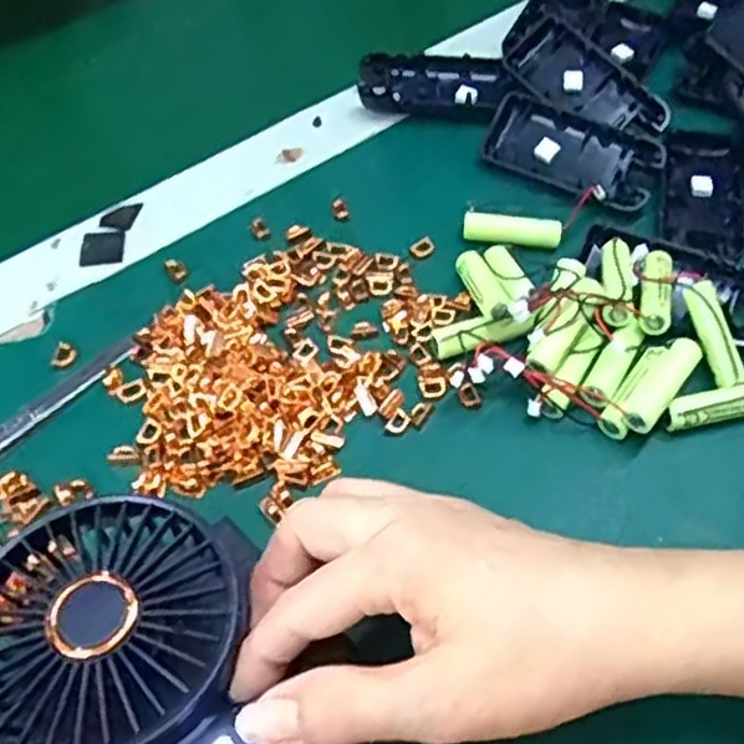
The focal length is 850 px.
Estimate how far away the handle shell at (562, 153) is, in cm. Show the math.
Endpoints: (492, 123), (657, 184)
Actual size ≈ 9.4 cm
Size in pixels = sqrt((657 - 492)^2 + (184 - 123)^2) = 176 px
Distance from the camera = focal length * actual size / size in pixels = 850 * 9.4 / 176 = 45.4 cm
